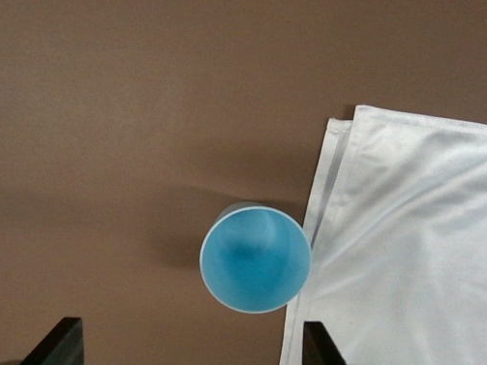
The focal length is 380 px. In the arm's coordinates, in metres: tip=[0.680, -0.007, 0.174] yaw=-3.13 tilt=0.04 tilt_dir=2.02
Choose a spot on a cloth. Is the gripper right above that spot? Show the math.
Cloth: pixel (417, 269)
Going straight down, the gripper lands at: (200, 267)
Gap right in the picture ~ 0.198 m
Gap up in the picture ~ -0.031 m
Picture right, in the arm's axes = (cos(yaw), sin(yaw)) = (cos(-3.13), sin(-3.13)) = (-1.000, -0.012)
Picture up, in the arm's axes = (-sin(yaw), cos(yaw)) = (0.012, -1.000)
Move = gap right * picture right + gap up * picture up = 0.198 * (-1.000, -0.012) + (-0.031) * (0.012, -1.000) = (-0.198, 0.029) m
Target = tip + move = (0.680, -0.007) + (-0.198, 0.029) = (0.482, 0.022) m
Length of the move = sqrt((-0.198)**2 + 0.029**2) = 0.200 m
Lined up (within 0.02 m)? 0.200 >= 0.02, so no
